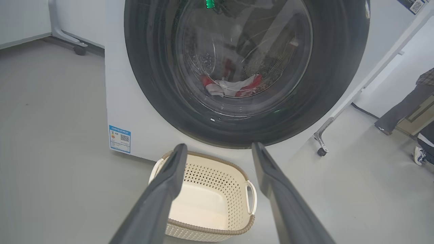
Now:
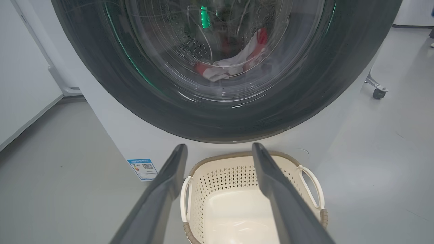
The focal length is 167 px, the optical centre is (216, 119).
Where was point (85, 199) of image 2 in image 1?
[46, 145]
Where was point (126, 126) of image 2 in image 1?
[127, 97]
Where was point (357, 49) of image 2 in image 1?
[312, 115]
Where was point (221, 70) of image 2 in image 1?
[220, 89]
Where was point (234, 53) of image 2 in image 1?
[232, 78]
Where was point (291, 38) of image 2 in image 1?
[276, 89]
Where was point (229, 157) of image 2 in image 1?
[197, 155]
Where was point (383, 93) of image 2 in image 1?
[324, 152]
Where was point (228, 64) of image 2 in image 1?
[226, 86]
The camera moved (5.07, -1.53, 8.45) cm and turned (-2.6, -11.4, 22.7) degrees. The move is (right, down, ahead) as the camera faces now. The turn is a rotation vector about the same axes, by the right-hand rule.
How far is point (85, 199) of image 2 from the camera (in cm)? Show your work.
In image 1: (46, 145)
Lens distortion: too large to triangulate
Depth ~ 49.6 cm
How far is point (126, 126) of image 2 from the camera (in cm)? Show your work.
In image 1: (127, 97)
Lens distortion: small
With the camera's turn undone = (127, 97) rotated by (2.6, 11.4, -22.7) degrees = (162, 119)
Shift in x = 162 - 126 = 36 px
Pixels from centre = 162 - 216 = -54 px
Depth = (focal length * move right - pixels from centre * move ahead) / shift = (167 * 5.07 - (-54) * 8.45) / 36 = (846.69 - (-456.3)) / 36 = 1302.99 / 36 = 36.2 cm
